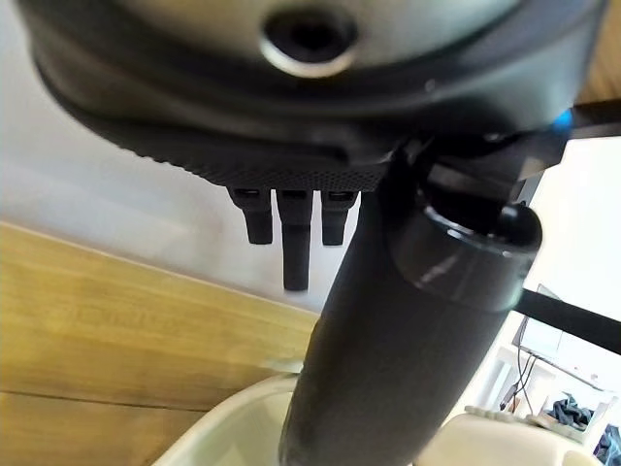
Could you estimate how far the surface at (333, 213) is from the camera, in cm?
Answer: 14.9
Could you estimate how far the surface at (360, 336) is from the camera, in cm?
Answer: 6.9
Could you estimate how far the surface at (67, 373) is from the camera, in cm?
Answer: 13.7
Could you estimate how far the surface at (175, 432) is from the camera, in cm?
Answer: 16.6
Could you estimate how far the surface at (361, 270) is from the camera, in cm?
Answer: 6.6
